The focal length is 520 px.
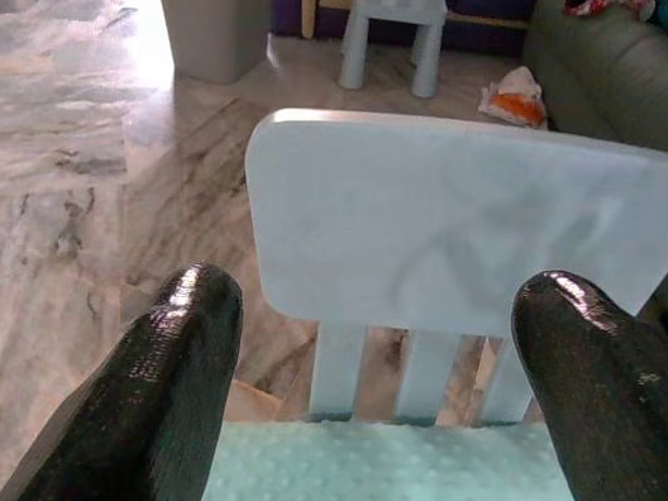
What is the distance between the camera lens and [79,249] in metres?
1.13

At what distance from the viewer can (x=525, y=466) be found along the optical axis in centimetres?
49.0

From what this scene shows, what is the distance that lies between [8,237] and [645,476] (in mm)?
1319

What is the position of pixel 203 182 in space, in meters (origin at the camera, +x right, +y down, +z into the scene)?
(-0.334, -0.172, 1.327)

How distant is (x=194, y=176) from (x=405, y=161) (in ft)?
3.45

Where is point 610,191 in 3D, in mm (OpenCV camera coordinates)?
(215, -46, 394)

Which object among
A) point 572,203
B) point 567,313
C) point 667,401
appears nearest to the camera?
point 667,401

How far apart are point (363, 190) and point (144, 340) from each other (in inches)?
13.29

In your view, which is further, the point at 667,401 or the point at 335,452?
the point at 335,452

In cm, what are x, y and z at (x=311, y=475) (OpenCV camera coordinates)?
(-2.0, 20.5, 46.5)

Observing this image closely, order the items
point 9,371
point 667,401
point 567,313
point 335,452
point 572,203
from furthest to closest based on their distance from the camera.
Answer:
point 9,371
point 335,452
point 572,203
point 567,313
point 667,401

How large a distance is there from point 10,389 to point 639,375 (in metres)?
1.07

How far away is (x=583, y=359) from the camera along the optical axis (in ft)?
0.26

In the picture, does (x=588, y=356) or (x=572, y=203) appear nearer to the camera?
(x=588, y=356)

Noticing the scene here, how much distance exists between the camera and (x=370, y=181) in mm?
397

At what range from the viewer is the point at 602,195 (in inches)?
15.58

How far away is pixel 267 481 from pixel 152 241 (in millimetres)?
825

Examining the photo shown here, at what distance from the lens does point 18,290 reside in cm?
105.0

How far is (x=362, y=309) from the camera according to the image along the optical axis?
0.47 m

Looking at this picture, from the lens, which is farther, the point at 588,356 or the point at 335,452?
the point at 335,452

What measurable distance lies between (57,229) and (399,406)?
3.131 feet

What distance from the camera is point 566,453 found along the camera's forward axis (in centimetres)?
8.4

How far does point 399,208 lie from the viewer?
1.340 ft
